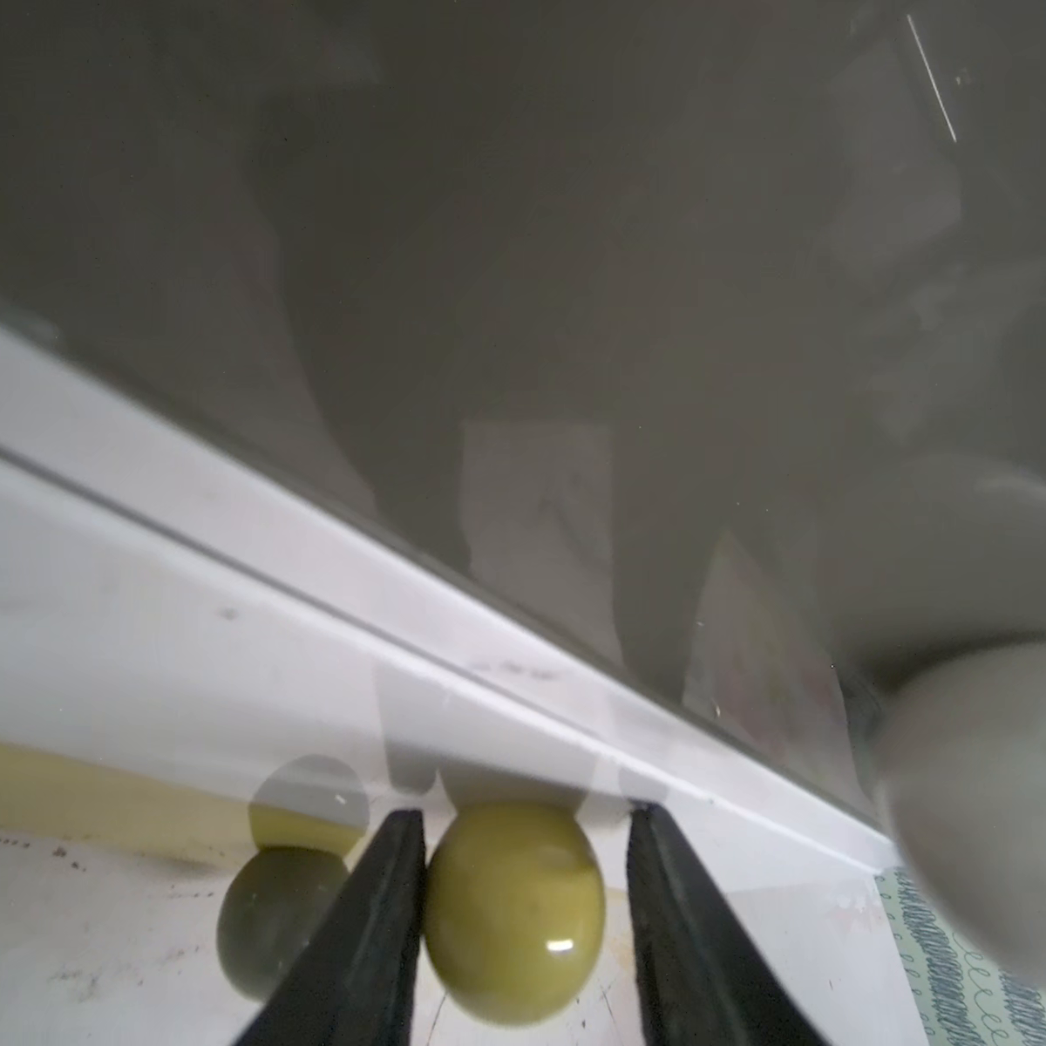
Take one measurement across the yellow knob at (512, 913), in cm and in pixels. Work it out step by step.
True size ≈ 2.6 cm
Edge pixels: (425, 907), (604, 920)
Size in pixels = √((604 − 425)² + (920 − 907)²) = 179 px
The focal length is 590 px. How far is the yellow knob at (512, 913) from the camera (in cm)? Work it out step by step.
Distance from the camera = focal length × true size ÷ size in pixels = 590 × 2.6 ÷ 179 = 8.6 cm
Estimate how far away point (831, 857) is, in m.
0.117
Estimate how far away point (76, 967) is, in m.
0.128
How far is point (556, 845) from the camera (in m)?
0.086
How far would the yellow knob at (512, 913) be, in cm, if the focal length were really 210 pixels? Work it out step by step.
Distance from the camera = focal length × true size ÷ size in pixels = 210 × 2.6 ÷ 179 = 3.1 cm
